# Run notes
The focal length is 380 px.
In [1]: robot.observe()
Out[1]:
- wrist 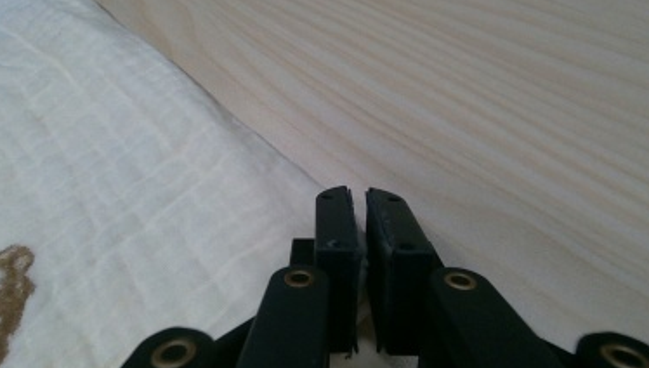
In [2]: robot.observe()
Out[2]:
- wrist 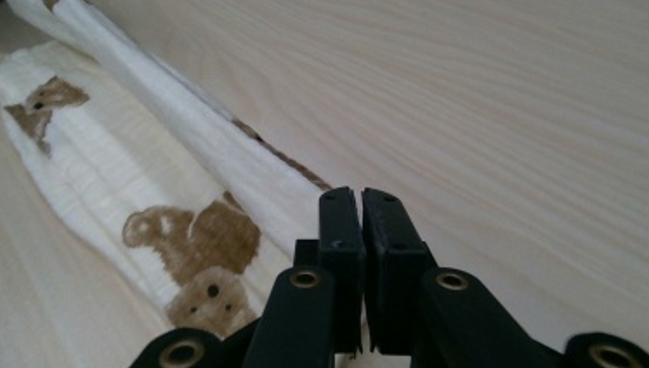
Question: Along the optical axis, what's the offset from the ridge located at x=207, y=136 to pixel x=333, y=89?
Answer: Around 1.9in.

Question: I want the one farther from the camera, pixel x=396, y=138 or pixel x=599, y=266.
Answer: Pixel x=396, y=138.

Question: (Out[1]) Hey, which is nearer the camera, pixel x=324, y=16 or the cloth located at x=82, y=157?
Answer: The cloth located at x=82, y=157.

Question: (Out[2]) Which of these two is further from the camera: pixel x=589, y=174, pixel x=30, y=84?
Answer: Pixel x=30, y=84.

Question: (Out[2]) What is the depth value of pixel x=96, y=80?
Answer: Around 9.6in.

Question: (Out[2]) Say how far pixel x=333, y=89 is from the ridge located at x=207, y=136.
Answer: Around 3.3in.

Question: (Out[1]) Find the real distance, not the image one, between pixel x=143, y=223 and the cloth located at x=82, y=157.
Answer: Around 1.6in.

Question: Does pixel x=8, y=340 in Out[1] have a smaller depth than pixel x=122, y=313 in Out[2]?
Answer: Yes.

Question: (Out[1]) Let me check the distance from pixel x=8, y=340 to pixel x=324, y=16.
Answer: Around 6.5in.

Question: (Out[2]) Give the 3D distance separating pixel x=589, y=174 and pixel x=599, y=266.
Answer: Around 1.9in.

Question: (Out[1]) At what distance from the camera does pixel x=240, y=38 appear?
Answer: Around 6.6in.

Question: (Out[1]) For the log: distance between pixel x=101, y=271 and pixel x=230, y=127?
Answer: Around 2.5in.

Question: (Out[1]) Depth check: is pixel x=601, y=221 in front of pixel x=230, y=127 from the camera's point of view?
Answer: Yes.

